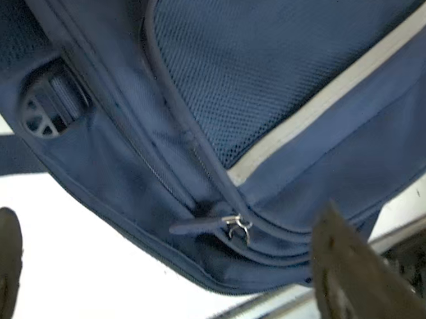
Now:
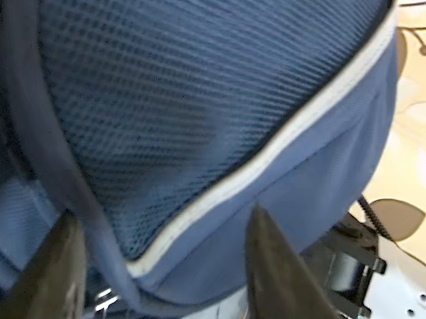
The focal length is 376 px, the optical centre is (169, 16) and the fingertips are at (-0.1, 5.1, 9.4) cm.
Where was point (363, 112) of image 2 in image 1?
[412, 83]
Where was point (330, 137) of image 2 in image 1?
[386, 102]
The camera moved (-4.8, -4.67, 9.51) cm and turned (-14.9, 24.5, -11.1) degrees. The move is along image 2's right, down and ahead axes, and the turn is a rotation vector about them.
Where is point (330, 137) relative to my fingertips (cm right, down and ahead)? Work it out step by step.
Same point in image 1: (386, 102)
Lens distortion: small
With the camera's turn undone = (386, 102) rotated by (14.9, -24.5, 11.1) degrees = (194, 17)
Shift in x = 194 − 330 = -136 px
Pixels from centre = 194 − 169 = 25 px
Depth = (focal length × move right − pixels from centre × move ahead) ÷ shift = (376 × (-4.8) − 25 × 9.51) ÷ (-136) = (-1804.8 − 237.75) ÷ (-136) = -2042.55 ÷ (-136) = 15.0 cm
Right of the camera ≈ 6.4 cm
Down from the camera ≈ 4.5 cm
Offset = (right, down, depth) − fingertips = (6.4, 4.5, 15.0) − (-0.1, 5.1, 9.4) = (6.5, -0.6, 5.6) cm
Is that point where the fingertips would close? no
